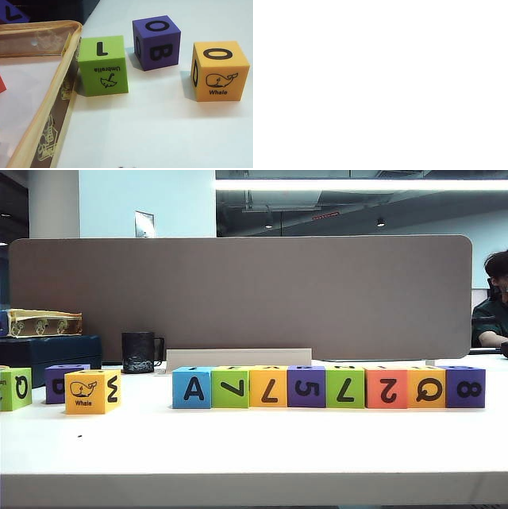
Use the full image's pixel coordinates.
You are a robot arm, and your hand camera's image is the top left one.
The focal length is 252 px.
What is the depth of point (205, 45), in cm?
29.1
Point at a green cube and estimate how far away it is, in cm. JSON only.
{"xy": [102, 65], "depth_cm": 27.4}
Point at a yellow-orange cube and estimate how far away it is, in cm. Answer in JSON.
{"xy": [219, 70], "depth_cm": 26.1}
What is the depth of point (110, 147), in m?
0.244
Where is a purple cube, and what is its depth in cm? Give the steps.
Pixel: (157, 42)
Edge pixels: (154, 16), (161, 68)
Span in the image = √((161 − 154)² + (68 − 16)²) = 52 px
Physical span ≈ 7.1 cm
Depth = focal length × physical span / span in the image = 252 × 7.1 / 52 = 34.4 cm
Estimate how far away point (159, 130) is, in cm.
25.9
